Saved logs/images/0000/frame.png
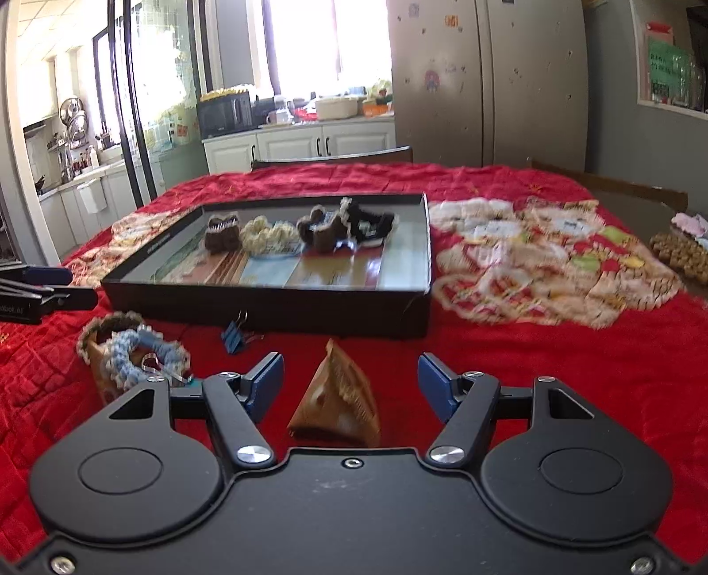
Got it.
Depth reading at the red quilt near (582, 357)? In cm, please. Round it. 19
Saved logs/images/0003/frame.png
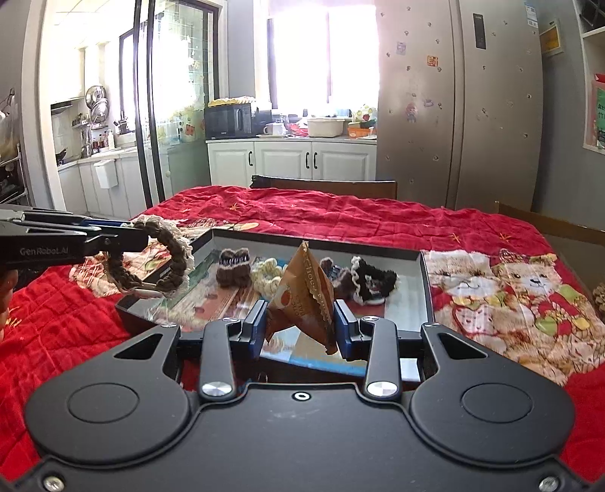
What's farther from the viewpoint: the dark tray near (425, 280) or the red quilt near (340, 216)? red quilt
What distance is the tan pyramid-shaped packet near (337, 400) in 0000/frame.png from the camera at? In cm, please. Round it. 15
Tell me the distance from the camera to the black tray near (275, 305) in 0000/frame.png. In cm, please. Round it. 23
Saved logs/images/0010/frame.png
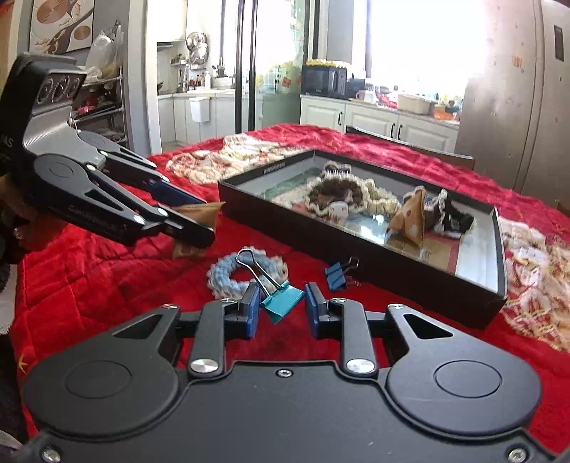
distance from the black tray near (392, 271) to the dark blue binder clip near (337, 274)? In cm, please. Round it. 5
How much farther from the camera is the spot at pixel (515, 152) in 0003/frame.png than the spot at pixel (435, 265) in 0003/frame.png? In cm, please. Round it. 69
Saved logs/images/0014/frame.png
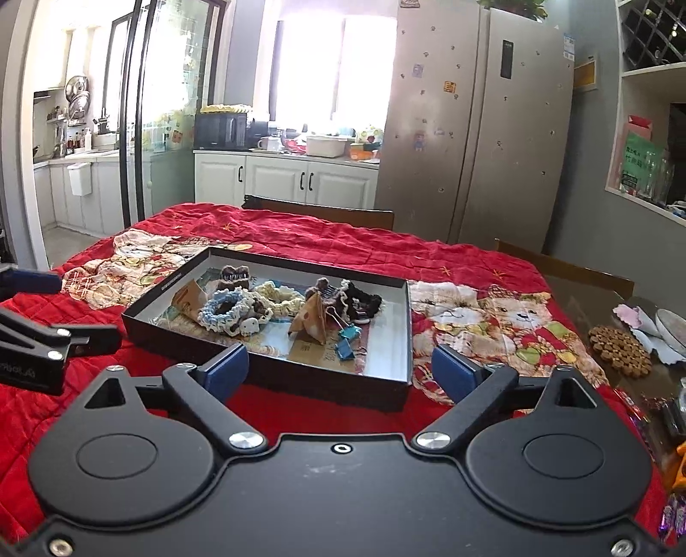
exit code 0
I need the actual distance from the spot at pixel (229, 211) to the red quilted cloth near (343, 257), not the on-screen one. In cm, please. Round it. 36
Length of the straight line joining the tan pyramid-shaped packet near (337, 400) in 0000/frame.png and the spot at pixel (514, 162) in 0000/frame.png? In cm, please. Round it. 147
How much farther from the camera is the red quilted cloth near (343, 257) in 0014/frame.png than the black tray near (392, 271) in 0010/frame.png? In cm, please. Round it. 39
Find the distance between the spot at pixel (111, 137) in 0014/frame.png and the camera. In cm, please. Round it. 256
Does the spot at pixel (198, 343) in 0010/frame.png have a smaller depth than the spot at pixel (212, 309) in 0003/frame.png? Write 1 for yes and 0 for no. 1
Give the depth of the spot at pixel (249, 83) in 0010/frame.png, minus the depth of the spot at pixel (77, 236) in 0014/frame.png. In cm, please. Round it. -53
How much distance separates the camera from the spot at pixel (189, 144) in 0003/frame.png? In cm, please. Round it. 211
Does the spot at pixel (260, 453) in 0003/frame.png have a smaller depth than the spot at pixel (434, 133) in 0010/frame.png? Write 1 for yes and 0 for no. 1
